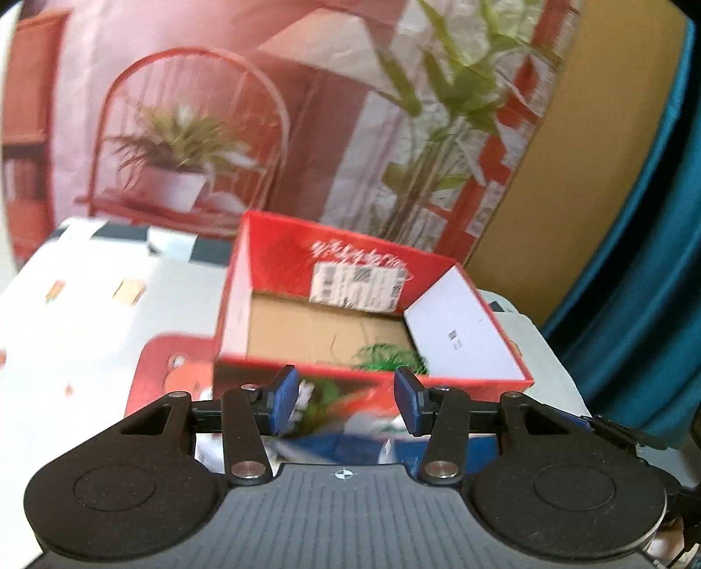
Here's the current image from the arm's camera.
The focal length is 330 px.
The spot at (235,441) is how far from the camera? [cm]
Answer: Roughly 6.9 centimetres
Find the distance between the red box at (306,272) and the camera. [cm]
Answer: Roughly 43.1 centimetres
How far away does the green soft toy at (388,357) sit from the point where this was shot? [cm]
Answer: Roughly 43.5 centimetres
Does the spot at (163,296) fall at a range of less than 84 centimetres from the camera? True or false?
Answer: True
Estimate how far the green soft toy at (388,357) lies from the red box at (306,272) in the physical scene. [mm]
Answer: Roughly 159 millimetres
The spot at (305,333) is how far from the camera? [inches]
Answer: Roughly 16.5 inches
